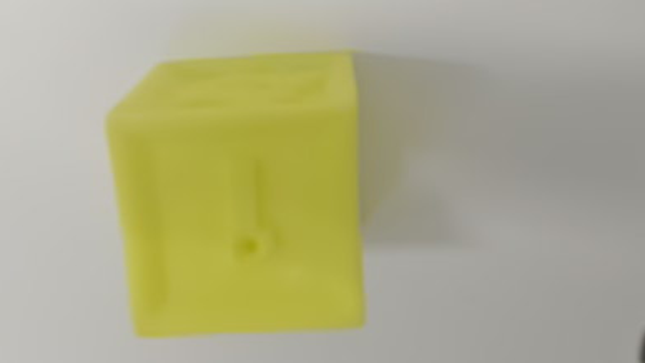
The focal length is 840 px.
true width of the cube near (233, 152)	5.3 centimetres.
